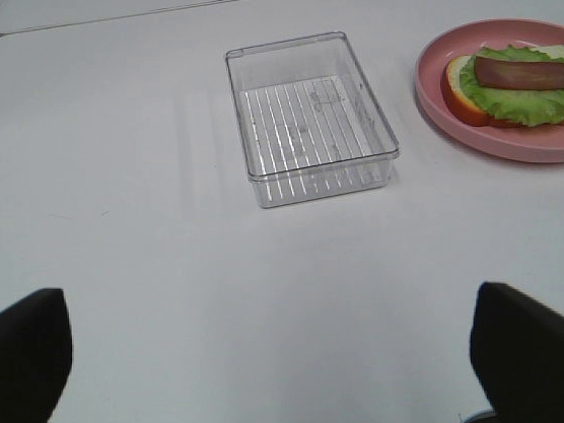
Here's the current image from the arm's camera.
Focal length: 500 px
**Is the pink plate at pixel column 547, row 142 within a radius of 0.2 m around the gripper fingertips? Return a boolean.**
false

